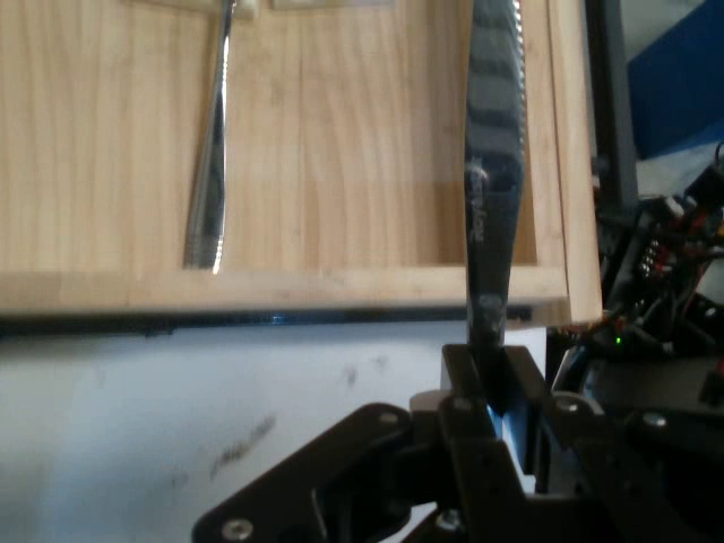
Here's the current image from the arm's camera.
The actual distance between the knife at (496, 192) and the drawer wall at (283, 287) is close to 155 millimeters.
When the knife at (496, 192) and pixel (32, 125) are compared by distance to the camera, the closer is the knife at (496, 192).
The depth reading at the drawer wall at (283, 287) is 301 millimeters.
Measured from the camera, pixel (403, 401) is 416 millimeters away.
